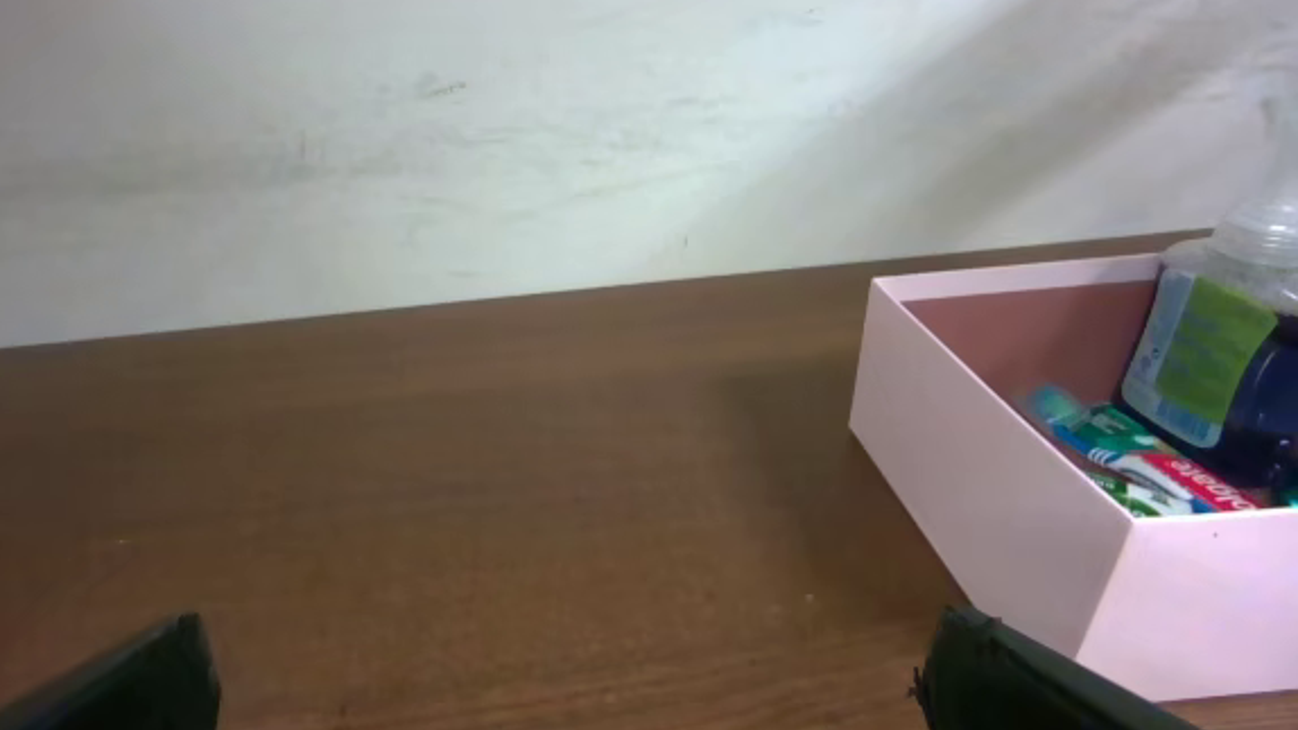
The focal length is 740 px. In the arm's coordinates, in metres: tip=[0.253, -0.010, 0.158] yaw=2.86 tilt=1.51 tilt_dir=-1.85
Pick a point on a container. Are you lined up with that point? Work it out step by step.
Container: pixel (982, 489)
Going straight down, the gripper lands: below the image
Error right in the image ≈ 0.157 m
Error up in the image ≈ 0.169 m
Image right, in the arm's axes = (cos(yaw), sin(yaw)) = (cos(2.86), sin(2.86)) = (-0.961, 0.278)
Image up, in the arm's axes = (-sin(yaw), cos(yaw)) = (-0.278, -0.961)
Move = error right · image right + error up · image up = 0.157 · (-0.961, 0.278) + 0.169 · (-0.278, -0.961) = (-0.198, -0.119) m
Goal = tip + move = (0.253, -0.010) + (-0.198, -0.119) = (0.055, -0.129) m
Length of the move = √((-0.198)² + (-0.119)²) = 0.231 m
Lined up (within 0.02 m)? 0.231 ≥ 0.02, so no
